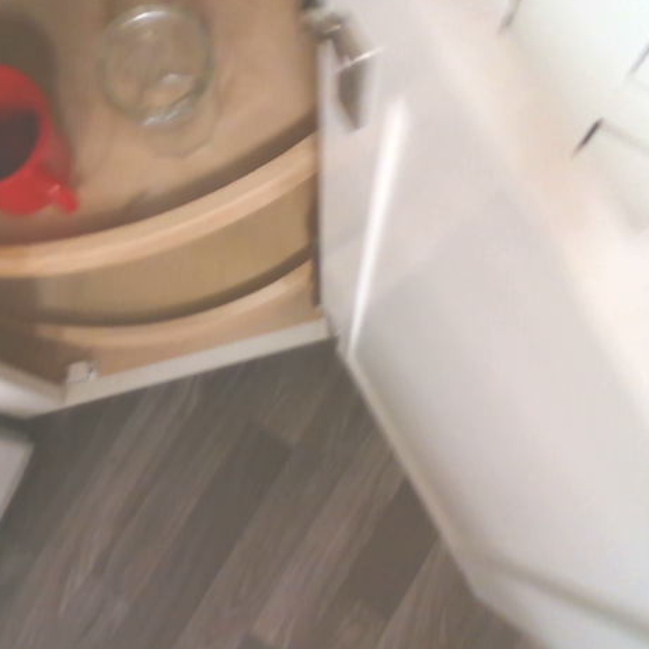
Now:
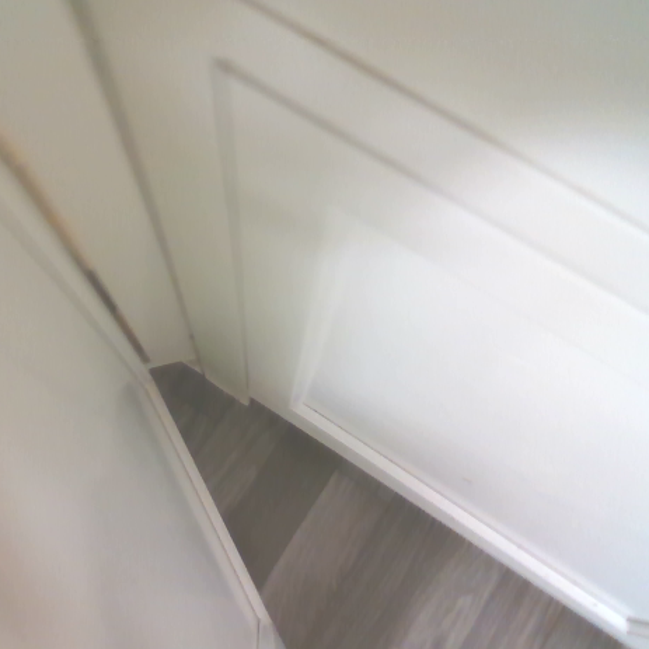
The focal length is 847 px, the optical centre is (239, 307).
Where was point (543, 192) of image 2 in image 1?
out of view
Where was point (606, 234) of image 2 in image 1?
out of view
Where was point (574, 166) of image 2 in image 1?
out of view
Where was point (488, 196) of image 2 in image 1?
out of view
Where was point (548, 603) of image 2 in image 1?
out of view
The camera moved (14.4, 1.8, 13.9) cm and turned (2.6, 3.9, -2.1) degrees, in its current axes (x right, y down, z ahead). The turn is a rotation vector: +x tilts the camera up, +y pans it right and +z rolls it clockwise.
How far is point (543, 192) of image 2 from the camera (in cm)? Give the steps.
In image 1: out of view, so can't triangulate
Depth by eye: about 22.8 cm
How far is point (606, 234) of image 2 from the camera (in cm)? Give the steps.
In image 1: out of view, so can't triangulate
Depth by eye: about 22.9 cm
